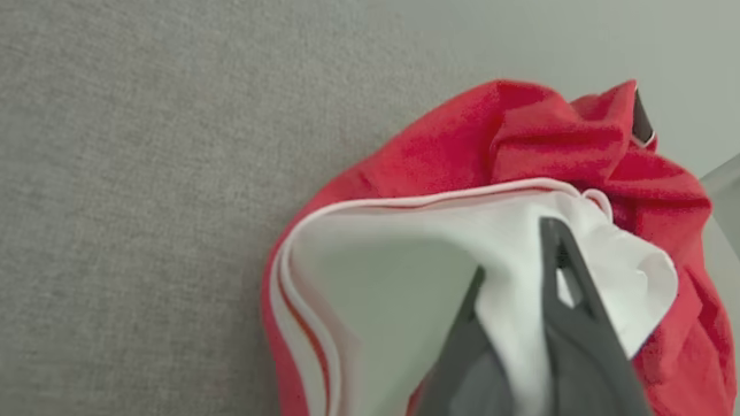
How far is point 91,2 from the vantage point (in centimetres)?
21.5

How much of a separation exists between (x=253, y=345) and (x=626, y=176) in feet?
0.474

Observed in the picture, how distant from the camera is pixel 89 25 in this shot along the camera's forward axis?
20.9cm

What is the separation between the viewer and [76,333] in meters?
0.155

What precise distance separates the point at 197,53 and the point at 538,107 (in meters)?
0.130

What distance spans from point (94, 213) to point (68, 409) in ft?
0.173

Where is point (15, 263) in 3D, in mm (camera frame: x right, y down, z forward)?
(-83, 13, 156)

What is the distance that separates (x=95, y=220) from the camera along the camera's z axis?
0.568 ft

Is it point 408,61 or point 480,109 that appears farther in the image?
point 408,61

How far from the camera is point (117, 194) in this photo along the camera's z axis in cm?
18.0

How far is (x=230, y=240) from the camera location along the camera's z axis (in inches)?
7.53

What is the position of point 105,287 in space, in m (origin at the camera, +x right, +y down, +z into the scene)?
(-0.066, 0.021, 0.164)

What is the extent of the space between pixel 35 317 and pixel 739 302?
0.542m

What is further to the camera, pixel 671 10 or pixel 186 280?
pixel 671 10

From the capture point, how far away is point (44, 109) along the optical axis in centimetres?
18.3

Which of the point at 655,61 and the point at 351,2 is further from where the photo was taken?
the point at 655,61

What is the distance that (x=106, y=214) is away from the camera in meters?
0.175
